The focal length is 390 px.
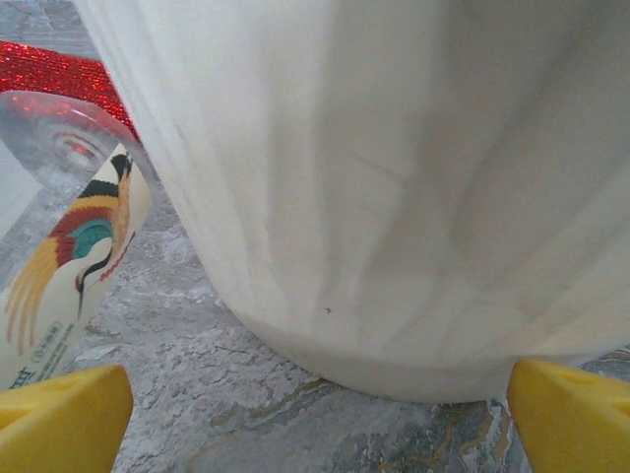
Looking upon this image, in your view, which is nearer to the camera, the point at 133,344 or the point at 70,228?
the point at 70,228

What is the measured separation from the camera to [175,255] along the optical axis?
0.589 feet

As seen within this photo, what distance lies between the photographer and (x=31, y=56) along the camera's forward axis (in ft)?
0.67

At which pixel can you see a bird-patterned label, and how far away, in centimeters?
(69, 267), 13.1 centimeters

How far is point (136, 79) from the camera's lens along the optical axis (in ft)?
0.23

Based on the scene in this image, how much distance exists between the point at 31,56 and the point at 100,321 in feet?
0.51

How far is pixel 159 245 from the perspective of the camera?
183 millimetres

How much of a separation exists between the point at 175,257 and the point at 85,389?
10.8cm

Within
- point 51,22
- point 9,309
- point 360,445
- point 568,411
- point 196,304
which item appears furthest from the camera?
point 51,22

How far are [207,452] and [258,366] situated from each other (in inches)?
1.33

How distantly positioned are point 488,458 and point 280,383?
0.08 metres

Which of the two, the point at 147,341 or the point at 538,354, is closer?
the point at 538,354

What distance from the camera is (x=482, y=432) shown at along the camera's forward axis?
13.9 centimetres

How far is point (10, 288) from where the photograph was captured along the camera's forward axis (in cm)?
11.0

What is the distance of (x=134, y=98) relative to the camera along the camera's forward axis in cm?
7.5

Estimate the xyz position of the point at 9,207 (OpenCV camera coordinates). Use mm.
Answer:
(-148, -14, 184)

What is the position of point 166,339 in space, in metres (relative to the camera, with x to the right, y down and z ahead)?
(-0.060, 0.041, 0.155)

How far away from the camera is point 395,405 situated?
0.14 metres
